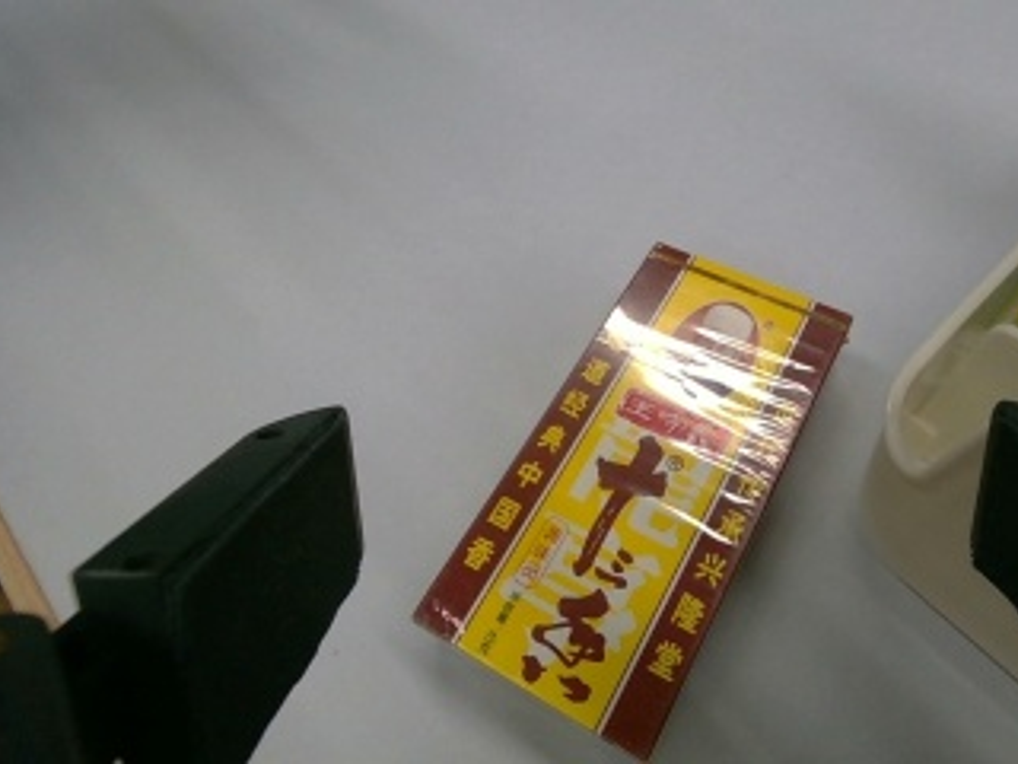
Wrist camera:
[request] I'd like the real length of the box @ <577, 590>, please. (Unit: centimetres) Reply in plain English.
[reply] I'd say 11.8 centimeters.
[request] Set the gripper width for the box @ <577, 590>: how wide is it in centimetres? Reply in plain English.
[reply] Just about 5.8 centimeters.
[request] What distance is the box @ <577, 590> from the camera at in centimetres? Reply in plain English.
[reply] The box @ <577, 590> sits about 15.2 centimeters away.
